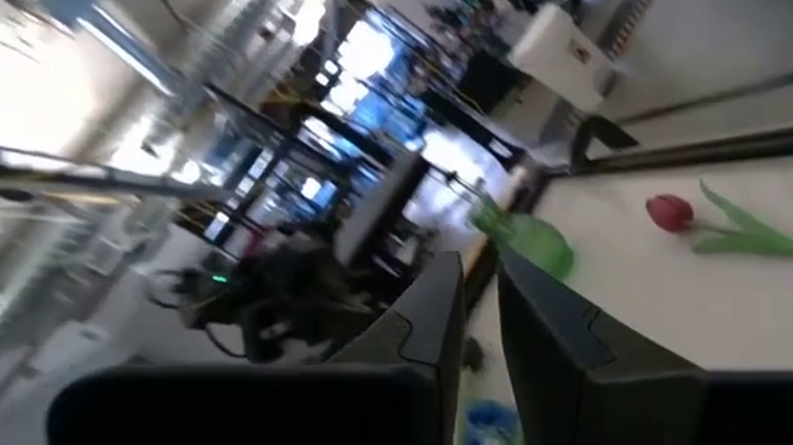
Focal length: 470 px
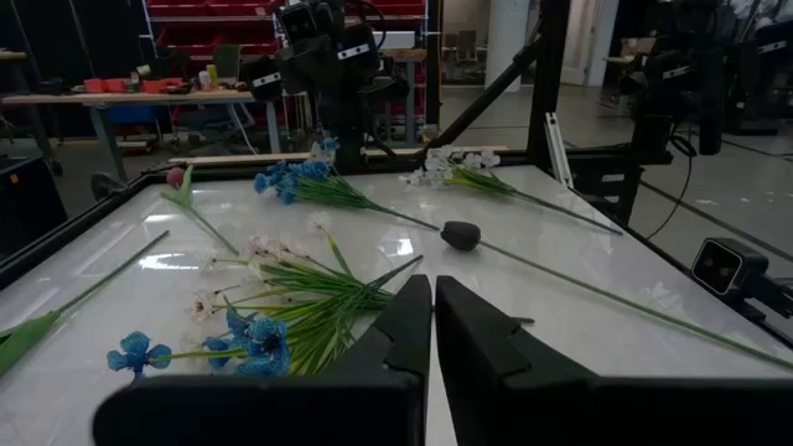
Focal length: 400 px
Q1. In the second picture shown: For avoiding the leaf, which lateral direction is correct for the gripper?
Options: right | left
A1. right

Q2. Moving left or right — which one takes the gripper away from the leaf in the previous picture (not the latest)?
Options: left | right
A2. left

